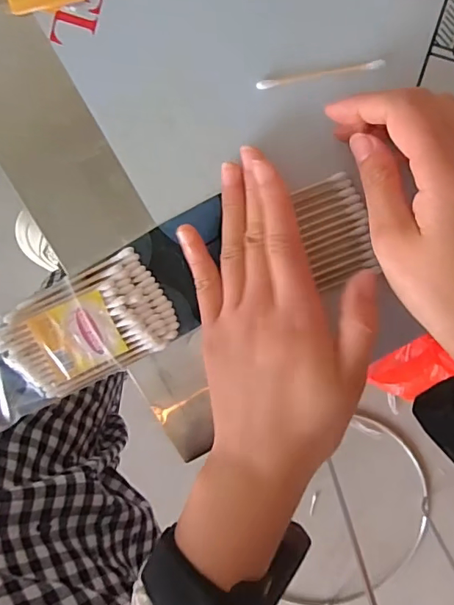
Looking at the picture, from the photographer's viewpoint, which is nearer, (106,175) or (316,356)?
(316,356)

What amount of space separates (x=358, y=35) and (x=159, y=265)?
17.1cm

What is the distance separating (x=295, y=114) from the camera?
25.6cm

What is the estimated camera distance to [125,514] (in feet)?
1.246

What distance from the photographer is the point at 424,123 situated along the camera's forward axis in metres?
0.195

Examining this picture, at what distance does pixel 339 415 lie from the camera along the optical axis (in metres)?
0.236

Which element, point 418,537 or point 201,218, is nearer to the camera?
point 201,218

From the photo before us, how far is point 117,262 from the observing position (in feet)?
0.906

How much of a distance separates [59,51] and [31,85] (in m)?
0.024

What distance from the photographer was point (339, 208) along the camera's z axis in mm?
264

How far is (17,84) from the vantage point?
0.842ft

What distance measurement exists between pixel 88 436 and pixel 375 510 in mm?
578

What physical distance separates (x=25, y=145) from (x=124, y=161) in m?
0.054

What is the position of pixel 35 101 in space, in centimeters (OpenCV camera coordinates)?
(-10.4, -11.1, 26.0)

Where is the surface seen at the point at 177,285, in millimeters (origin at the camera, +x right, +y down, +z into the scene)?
(-28, -11, 284)

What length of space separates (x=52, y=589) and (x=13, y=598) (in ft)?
0.066

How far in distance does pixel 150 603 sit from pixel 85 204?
0.201 metres

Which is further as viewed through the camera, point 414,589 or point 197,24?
point 414,589

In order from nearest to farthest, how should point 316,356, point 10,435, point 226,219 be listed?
point 316,356
point 226,219
point 10,435

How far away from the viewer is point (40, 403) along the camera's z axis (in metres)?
0.295

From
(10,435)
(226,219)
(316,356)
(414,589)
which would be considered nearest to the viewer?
(316,356)

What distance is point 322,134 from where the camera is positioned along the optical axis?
25.8cm

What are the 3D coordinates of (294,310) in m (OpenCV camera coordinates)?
(0.034, 0.003, 0.232)
